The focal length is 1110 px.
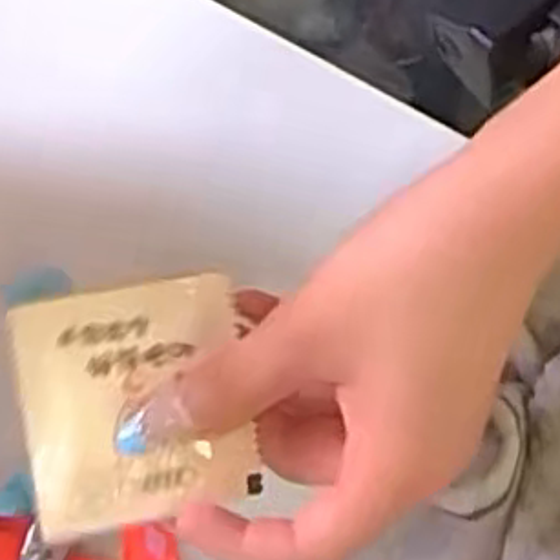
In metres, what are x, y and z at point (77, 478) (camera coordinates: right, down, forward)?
(-0.055, 0.054, 0.306)

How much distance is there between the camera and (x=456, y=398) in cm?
28.7

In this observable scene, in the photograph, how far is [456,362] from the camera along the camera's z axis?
28.4 centimetres

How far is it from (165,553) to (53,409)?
0.102m

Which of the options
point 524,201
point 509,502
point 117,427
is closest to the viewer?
point 524,201

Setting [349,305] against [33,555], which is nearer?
[349,305]

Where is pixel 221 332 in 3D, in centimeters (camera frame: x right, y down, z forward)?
(-1.7, 1.5, 32.2)

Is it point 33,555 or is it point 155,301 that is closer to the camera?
point 155,301

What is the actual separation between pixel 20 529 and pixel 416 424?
0.160 metres

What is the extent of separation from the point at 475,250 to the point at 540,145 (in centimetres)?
3.2

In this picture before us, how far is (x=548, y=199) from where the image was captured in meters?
0.278

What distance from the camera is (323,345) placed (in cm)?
29.4

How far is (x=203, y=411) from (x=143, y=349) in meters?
0.026

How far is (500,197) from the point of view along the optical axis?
0.284 metres

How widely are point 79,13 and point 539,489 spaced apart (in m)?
0.287

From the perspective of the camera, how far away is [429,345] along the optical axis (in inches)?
11.18

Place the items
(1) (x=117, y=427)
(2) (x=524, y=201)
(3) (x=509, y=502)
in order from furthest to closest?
(3) (x=509, y=502)
(1) (x=117, y=427)
(2) (x=524, y=201)

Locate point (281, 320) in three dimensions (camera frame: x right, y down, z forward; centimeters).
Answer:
(0.0, 1.1, 30.2)

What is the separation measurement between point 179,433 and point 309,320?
0.167ft

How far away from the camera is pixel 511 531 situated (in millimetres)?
370

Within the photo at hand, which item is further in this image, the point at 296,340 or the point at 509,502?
the point at 509,502

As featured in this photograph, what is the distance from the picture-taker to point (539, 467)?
37.2 centimetres

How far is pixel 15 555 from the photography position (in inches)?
14.82
